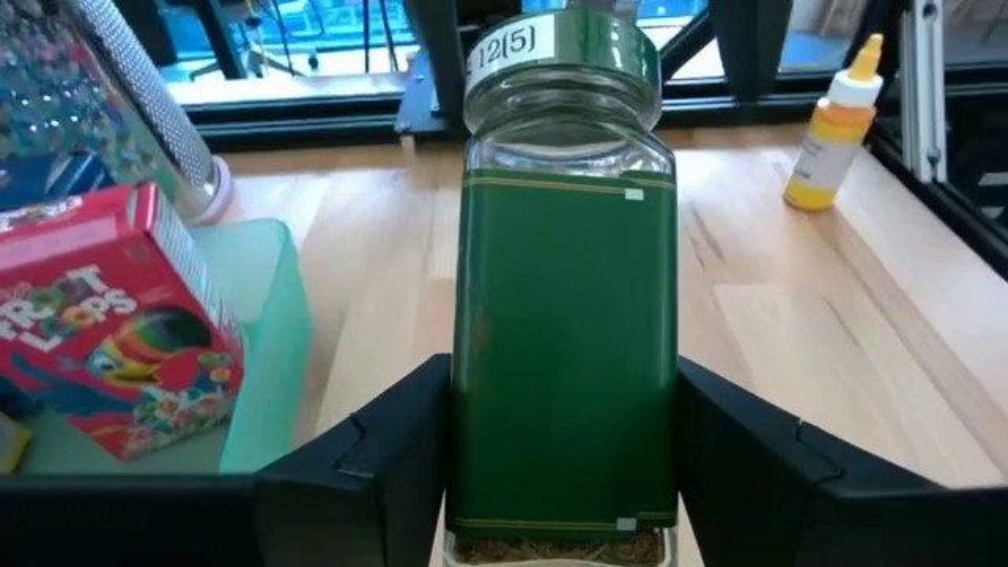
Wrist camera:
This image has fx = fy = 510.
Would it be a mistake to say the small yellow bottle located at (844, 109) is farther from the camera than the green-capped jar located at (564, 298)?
No.

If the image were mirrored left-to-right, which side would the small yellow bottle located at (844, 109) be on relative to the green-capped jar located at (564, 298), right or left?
Left.

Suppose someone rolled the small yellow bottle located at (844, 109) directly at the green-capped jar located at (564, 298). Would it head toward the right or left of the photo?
Left.

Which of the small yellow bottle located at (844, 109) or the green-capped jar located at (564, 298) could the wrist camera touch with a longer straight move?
The small yellow bottle.

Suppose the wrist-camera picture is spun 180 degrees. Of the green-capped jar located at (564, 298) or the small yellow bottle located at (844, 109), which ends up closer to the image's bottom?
The small yellow bottle.

